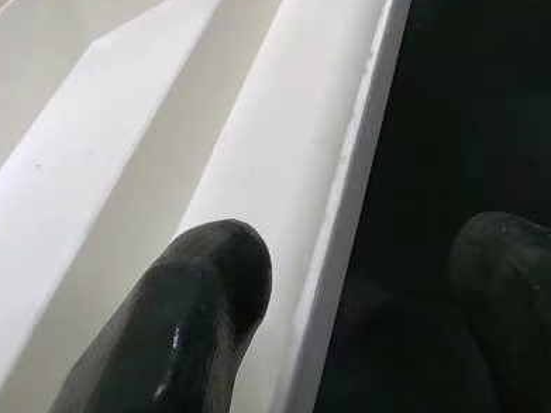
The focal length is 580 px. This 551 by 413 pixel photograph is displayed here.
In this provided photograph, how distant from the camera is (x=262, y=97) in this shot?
0.612ft

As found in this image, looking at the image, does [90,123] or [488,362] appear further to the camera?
[90,123]

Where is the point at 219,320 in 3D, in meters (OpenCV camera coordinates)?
(-0.007, 0.014, 0.070)

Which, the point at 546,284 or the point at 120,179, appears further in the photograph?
the point at 120,179

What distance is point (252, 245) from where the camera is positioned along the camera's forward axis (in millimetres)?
93

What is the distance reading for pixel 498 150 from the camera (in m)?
0.18

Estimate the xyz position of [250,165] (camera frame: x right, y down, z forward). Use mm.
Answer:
(-7, -12, 167)

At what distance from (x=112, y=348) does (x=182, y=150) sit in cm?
10.2

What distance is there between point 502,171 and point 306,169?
64 mm

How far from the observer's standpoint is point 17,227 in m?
0.16

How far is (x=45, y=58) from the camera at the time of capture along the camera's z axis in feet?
0.65

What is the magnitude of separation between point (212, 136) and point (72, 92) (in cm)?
6.0

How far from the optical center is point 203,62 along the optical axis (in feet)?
0.56

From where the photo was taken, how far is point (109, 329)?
69 mm

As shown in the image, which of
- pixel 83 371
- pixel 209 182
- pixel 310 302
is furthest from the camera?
pixel 209 182

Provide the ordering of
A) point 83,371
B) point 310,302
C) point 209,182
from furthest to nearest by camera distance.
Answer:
point 209,182 → point 310,302 → point 83,371

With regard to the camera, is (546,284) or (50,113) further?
(50,113)

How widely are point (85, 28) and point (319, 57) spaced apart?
8.9 centimetres

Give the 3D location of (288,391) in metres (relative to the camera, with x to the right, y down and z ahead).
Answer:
(0.002, 0.033, 0.101)

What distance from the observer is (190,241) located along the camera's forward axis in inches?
3.47

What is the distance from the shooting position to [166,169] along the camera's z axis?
154 mm

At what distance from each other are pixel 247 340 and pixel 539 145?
0.14 metres

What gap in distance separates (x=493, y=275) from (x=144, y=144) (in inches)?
3.85
